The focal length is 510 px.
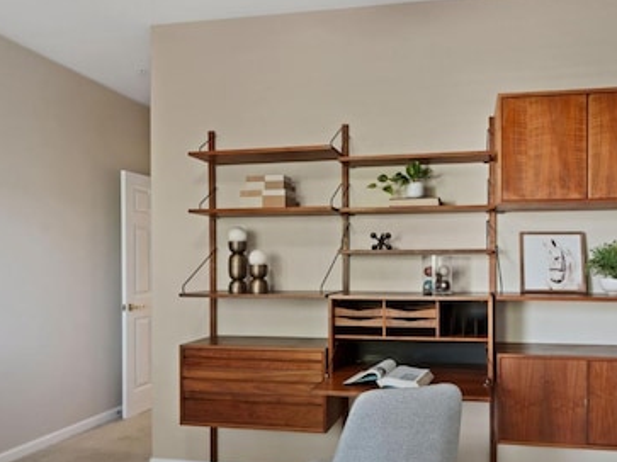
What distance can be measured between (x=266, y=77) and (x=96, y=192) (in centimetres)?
192

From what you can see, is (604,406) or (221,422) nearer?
(604,406)

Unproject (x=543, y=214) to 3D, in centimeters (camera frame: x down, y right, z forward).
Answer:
(-9, 126, 262)

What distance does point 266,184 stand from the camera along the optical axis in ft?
9.73

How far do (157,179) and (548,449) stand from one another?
2790 millimetres

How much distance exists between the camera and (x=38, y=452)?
3615 mm

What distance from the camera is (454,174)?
281cm

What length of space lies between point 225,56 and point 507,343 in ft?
7.81

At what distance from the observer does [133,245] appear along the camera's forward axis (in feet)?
14.5

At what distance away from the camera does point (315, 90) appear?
312 centimetres

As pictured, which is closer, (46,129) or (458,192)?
(458,192)

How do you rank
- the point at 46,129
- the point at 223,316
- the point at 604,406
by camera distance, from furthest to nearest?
the point at 46,129 > the point at 223,316 > the point at 604,406

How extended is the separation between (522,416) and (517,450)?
17.4 inches

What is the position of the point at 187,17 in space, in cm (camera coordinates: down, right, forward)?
(-127, -70, 334)

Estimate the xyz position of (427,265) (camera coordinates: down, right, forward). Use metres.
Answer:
(0.20, 0.67, 2.80)

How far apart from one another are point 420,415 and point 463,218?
4.83 feet

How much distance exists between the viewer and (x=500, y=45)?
2.79 metres

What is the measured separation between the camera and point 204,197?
3.29 m

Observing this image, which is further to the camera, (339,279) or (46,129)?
(46,129)

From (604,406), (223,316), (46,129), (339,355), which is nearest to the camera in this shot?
(604,406)

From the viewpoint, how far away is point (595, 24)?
265cm

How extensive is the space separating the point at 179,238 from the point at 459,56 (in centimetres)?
198

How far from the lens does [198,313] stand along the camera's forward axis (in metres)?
3.25
